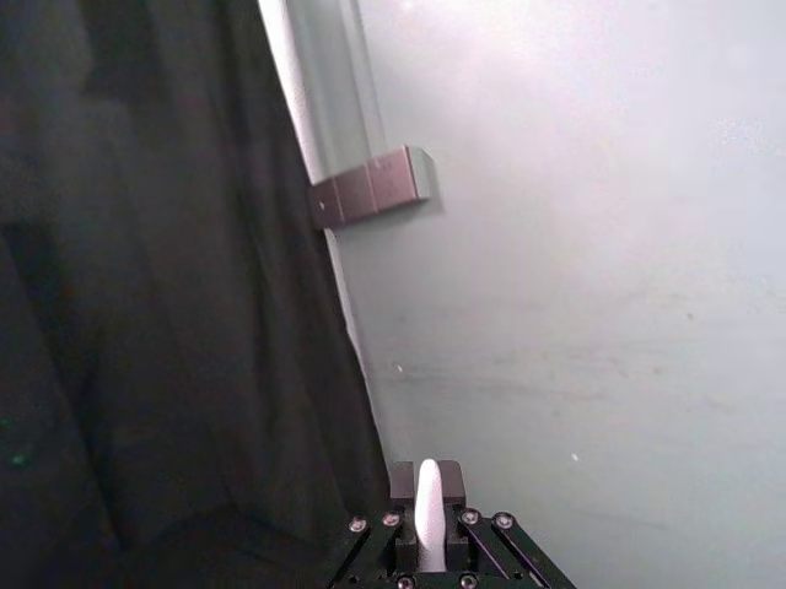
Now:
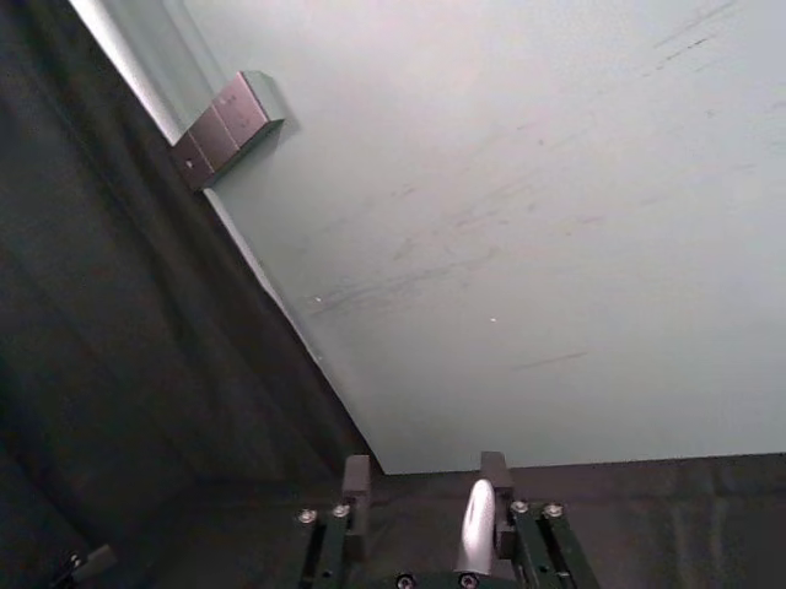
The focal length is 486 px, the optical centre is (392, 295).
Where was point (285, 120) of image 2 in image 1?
[431, 199]
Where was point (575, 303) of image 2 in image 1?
[671, 477]
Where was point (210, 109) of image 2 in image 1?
[362, 168]
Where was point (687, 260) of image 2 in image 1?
out of view
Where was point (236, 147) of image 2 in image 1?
[374, 209]
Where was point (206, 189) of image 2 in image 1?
[327, 229]
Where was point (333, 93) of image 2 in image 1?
[488, 194]
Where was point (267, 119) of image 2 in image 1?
[415, 195]
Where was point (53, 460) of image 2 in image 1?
[114, 447]
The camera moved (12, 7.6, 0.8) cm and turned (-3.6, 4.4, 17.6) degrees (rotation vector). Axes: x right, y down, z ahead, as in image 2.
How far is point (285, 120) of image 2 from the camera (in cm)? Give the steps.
Same point in image 1: (431, 199)
Lens distortion: small
With the camera's turn undone = (431, 199) rotated by (3.6, -4.4, -17.6) degrees = (359, 166)
Disparity in x = 359 - 285 = 74 px
Pixels from centre = 359 - 392 = -33 px
Depth = (focal length * move right - pixels from centre * move ahead) / disparity = (486 * 12 - (-33) * 0.8) / 74 = (5832 - (-26.4)) / 74 = 5858.4 / 74 = 79.2 cm
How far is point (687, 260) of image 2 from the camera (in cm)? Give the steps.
Same point in image 1: out of view, so can't triangulate
Estimated depth ~ 58.6 cm
